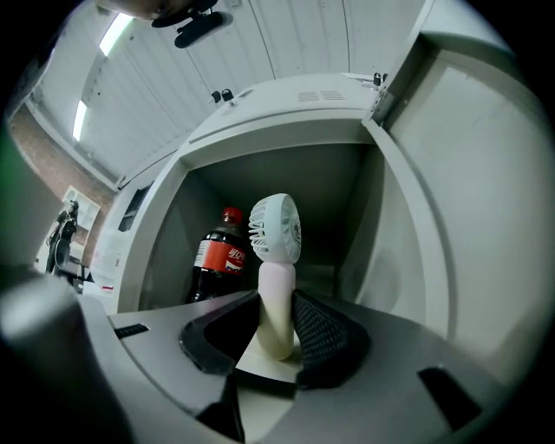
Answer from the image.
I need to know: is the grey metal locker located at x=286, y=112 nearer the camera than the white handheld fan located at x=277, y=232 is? no
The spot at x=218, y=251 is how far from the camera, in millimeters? 139
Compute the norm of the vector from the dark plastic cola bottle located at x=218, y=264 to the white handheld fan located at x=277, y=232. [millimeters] 84
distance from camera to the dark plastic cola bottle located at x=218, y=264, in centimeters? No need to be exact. 13
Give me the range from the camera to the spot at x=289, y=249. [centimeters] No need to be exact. 10
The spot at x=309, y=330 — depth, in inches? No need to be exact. 3
